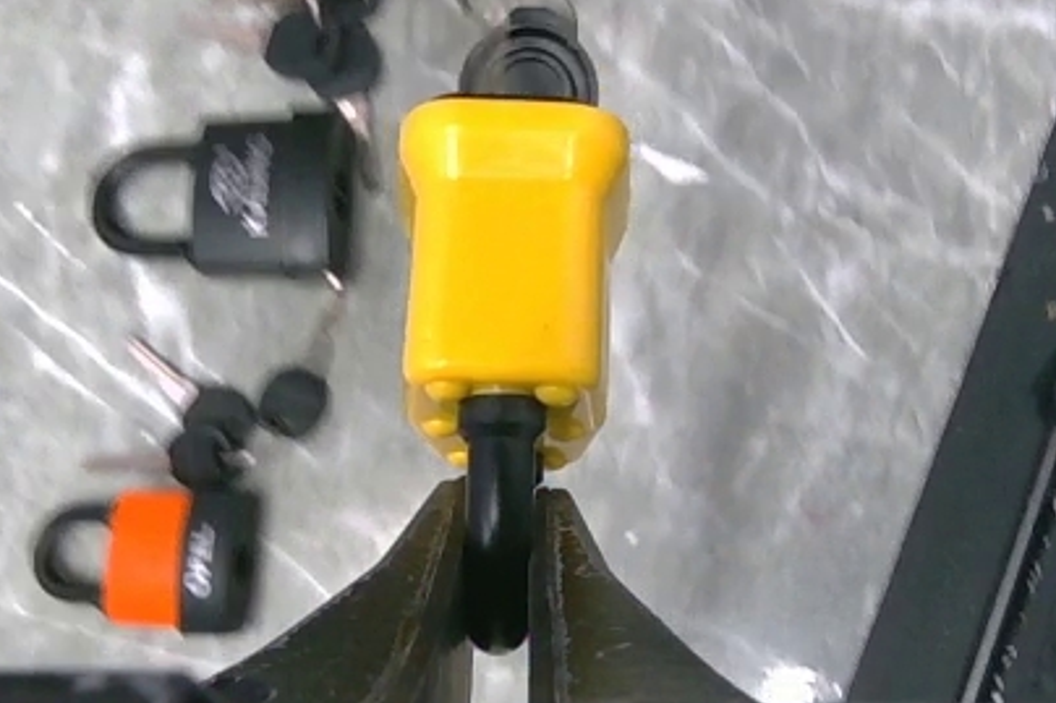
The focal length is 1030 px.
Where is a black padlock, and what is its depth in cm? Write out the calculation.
Pixel: (270, 176)
Opposite edges: (218, 273), (227, 122)
Span in pixels = √((227 − 218)² + (273 − 122)²) = 151 px
Physical span ≈ 5.1 cm
Distance = focal length × physical span ÷ span in pixels = 1030 × 5.1 ÷ 151 = 34.8 cm
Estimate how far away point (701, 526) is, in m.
0.333
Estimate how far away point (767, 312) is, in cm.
34.4
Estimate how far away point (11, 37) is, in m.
0.370
